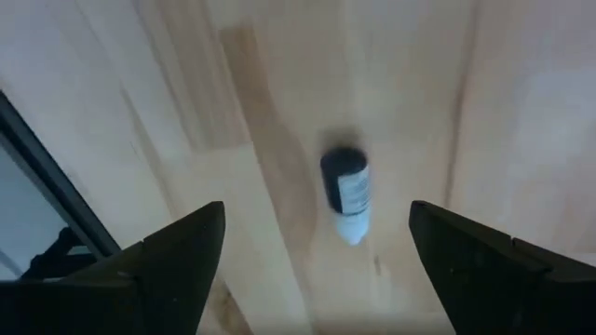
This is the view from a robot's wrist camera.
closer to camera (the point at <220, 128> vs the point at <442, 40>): the point at <442, 40>
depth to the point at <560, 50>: 102 millimetres
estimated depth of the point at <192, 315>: 80 millimetres
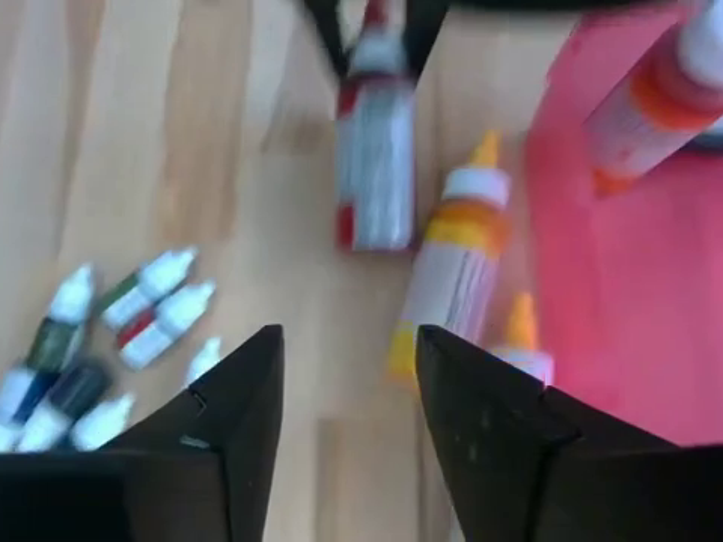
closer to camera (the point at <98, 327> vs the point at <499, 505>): the point at <499, 505>
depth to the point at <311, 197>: 239 millimetres
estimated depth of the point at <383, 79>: 208 millimetres
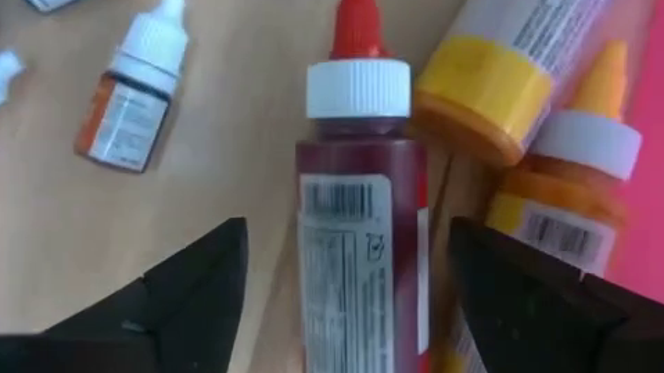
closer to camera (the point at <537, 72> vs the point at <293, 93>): the point at <537, 72>
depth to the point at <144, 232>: 130 millimetres
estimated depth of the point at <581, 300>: 68 millimetres
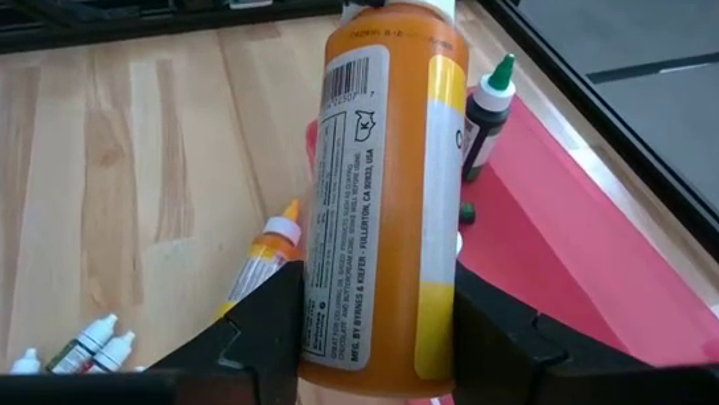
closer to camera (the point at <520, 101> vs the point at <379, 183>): the point at <379, 183>
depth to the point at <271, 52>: 483 millimetres
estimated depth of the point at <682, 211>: 391 millimetres
